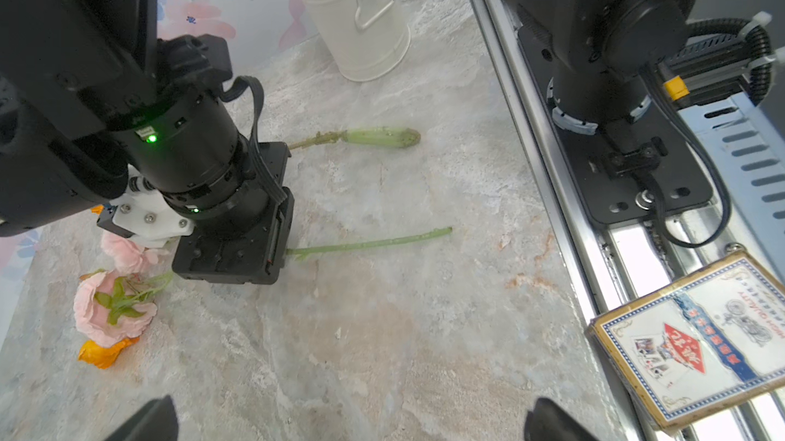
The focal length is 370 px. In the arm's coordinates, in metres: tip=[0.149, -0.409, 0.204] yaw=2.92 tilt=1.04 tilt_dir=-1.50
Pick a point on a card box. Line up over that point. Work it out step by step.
Card box: at (719, 337)
Going straight down, the gripper lands at: (475, 423)
Error right in the image ≈ 0.139 m
Error up in the image ≈ 0.035 m
Image right, in the arm's axes = (cos(yaw), sin(yaw)) = (cos(2.92), sin(2.92)) = (-0.976, 0.220)
Image up, in the arm's axes = (-sin(yaw), cos(yaw)) = (-0.220, -0.976)
Move = error right × image right + error up × image up = 0.139 × (-0.976, 0.220) + 0.035 × (-0.220, -0.976) = (-0.143, -0.004) m
Goal = tip + move = (0.149, -0.409) + (-0.143, -0.004) = (0.006, -0.413) m
Length of the move = √((-0.143)² + (-0.004)²) = 0.143 m
Lined up before moving (within 0.02 m)? 0.143 ≥ 0.02, so no
